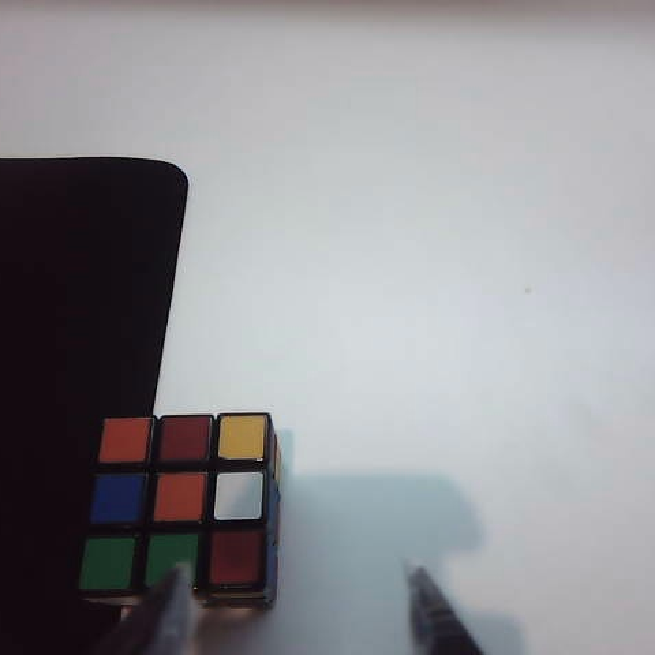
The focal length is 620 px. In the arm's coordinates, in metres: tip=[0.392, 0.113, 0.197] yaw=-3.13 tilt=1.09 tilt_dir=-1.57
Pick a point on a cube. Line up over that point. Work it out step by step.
Cube: pixel (184, 483)
Where the gripper would land: (328, 644)
Gap right in the image: about -0.048 m
Gap up in the image: about 0.043 m
Image right, in the arm's axes = (cos(yaw), sin(yaw)) = (cos(-3.13), sin(-3.13)) = (-1.000, -0.012)
Image up, in the arm's axes = (-sin(yaw), cos(yaw)) = (0.012, -1.000)
Move = gap right * image right + gap up * image up = -0.048 * (-1.000, -0.012) + 0.043 * (0.012, -1.000) = (0.049, -0.042) m
Goal = tip + move = (0.392, 0.113) + (0.049, -0.042) = (0.441, 0.071) m
Distance to move = sqrt(0.049^2 + (-0.042)^2) = 0.065 m
Lined up to begin with (within 0.02 m)? 0.065 >= 0.02, so no
